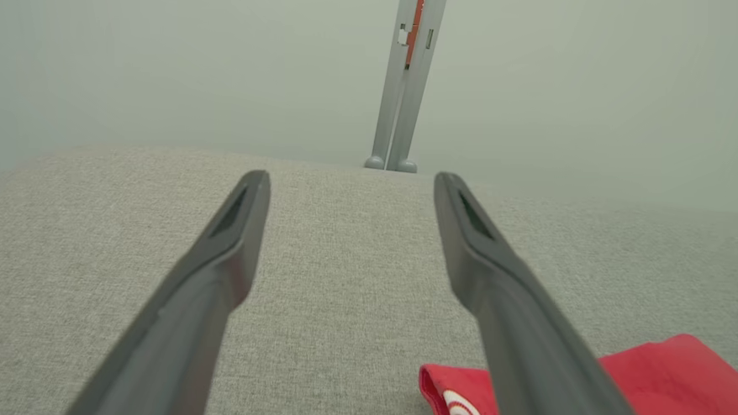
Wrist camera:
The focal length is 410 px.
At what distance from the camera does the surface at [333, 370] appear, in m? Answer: About 0.252 metres.
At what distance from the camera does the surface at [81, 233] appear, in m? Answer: About 0.310 metres.
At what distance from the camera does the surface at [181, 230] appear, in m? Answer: About 0.330 metres.
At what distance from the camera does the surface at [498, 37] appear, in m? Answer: About 0.740 metres.
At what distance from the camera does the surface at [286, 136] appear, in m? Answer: About 0.794 metres.
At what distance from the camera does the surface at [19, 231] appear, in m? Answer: About 0.304 metres.
